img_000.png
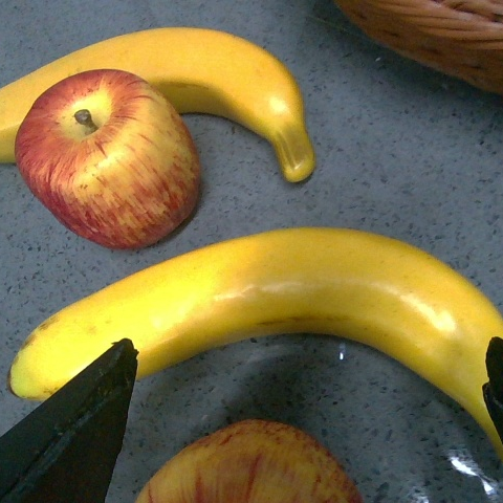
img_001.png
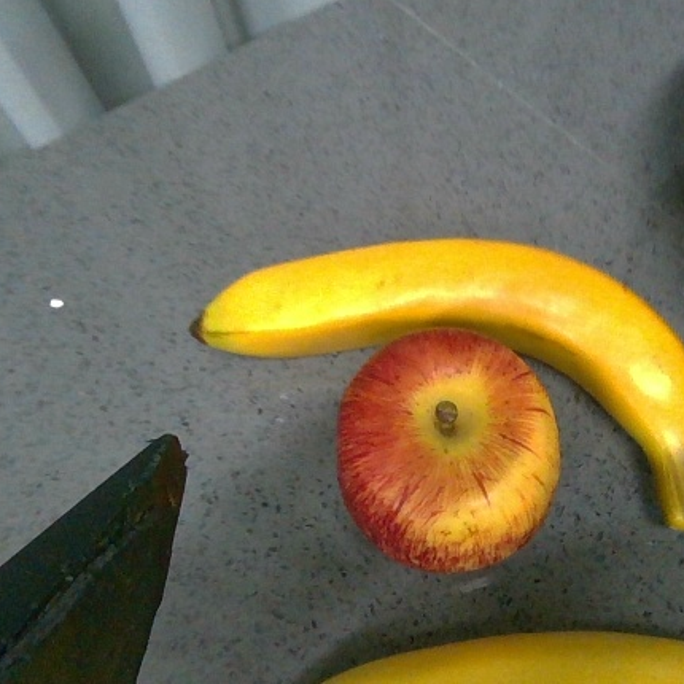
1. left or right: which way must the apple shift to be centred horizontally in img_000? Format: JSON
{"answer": "right"}
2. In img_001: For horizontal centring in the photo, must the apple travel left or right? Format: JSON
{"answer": "left"}
